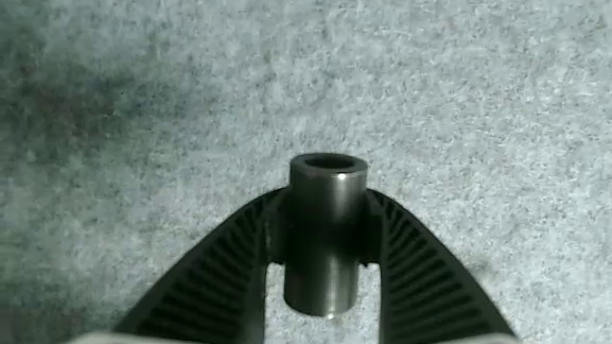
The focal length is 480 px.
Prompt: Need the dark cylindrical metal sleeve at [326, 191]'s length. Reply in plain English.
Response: I'd guess 40 millimeters.

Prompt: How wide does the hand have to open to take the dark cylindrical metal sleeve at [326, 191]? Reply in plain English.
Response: I'd say 17 millimeters.

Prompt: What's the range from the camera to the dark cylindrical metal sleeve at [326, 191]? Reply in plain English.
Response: About 114 millimeters.

